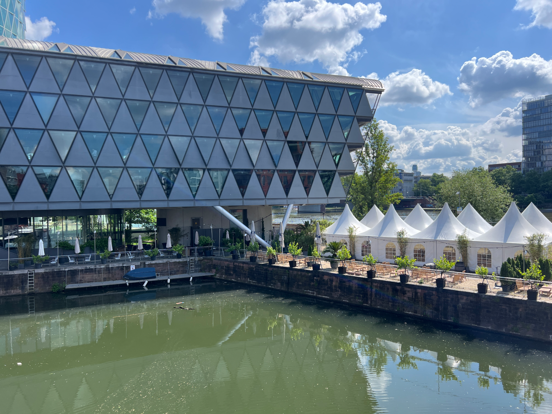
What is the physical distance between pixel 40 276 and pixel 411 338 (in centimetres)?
2459

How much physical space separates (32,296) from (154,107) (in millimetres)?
16336

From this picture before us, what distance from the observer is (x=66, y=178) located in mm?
28516

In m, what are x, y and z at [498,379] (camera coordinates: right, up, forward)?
(7.83, -6.06, 13.55)

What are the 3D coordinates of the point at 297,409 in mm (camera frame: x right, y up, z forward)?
(658, -6251, 11914)

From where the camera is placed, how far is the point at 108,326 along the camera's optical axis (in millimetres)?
20812

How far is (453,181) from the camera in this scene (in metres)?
52.9

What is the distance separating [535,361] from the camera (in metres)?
14.5

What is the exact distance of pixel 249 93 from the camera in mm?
33375

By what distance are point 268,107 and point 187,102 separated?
22.7 feet

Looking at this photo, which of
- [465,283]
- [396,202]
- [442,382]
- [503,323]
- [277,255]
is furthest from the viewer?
[396,202]

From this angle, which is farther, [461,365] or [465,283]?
[465,283]

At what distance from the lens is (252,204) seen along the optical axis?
1347 inches

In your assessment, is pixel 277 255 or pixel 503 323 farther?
pixel 277 255

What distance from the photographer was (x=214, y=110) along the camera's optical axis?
106ft

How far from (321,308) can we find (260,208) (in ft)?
58.5

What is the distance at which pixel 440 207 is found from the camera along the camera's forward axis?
2213 inches

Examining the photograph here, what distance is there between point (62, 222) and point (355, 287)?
2409cm

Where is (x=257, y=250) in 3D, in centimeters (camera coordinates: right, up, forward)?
(-149, -344, 3067)

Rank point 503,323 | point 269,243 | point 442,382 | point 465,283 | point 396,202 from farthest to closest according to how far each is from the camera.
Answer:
1. point 396,202
2. point 269,243
3. point 465,283
4. point 503,323
5. point 442,382

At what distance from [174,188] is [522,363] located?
25506mm

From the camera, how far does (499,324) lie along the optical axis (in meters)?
17.0

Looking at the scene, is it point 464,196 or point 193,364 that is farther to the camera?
point 464,196
